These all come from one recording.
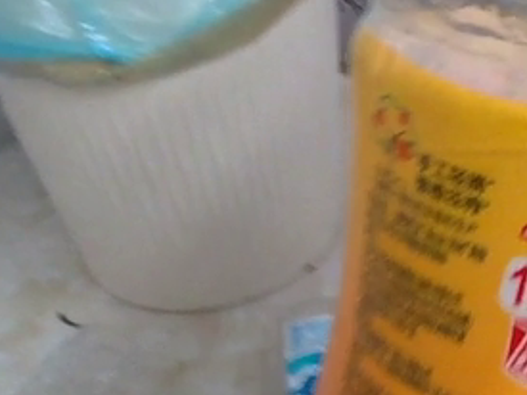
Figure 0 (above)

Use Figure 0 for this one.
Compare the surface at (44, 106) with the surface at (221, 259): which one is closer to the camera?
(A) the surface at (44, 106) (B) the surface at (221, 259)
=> (A)
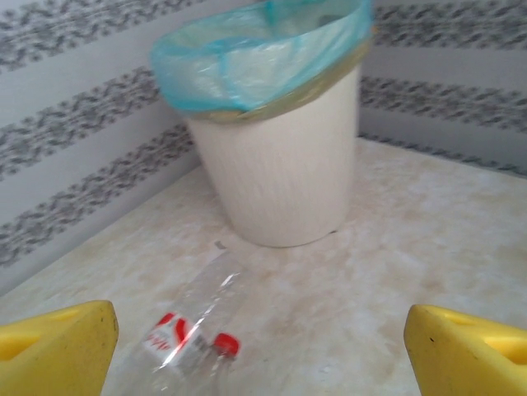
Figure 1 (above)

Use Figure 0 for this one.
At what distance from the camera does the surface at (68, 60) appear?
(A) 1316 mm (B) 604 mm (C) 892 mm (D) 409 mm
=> (D)
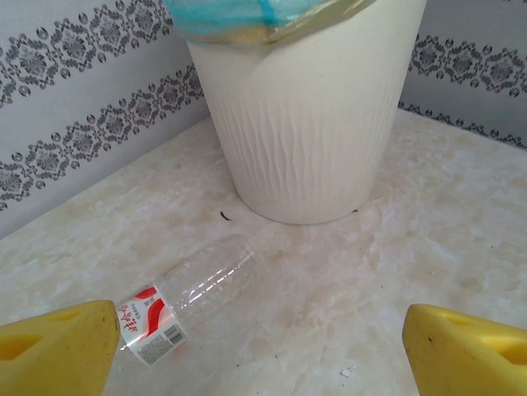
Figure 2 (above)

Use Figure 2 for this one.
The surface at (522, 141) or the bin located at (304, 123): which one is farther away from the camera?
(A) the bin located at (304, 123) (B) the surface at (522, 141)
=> (B)
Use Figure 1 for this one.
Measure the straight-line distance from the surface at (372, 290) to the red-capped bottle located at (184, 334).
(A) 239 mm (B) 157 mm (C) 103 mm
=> (A)
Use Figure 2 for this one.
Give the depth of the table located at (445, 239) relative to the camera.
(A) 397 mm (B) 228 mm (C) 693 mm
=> (A)
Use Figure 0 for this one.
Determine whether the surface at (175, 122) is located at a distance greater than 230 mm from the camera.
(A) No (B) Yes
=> (B)
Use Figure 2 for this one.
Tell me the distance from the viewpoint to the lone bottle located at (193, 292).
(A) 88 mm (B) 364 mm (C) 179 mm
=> (B)
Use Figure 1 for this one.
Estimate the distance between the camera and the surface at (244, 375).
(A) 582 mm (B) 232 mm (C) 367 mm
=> (C)
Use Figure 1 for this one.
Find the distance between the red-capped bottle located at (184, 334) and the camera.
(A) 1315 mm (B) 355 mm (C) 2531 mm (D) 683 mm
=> (B)
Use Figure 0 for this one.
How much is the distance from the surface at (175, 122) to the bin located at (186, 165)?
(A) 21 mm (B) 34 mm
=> (B)
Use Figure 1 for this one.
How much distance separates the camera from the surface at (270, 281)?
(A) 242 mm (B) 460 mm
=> (B)
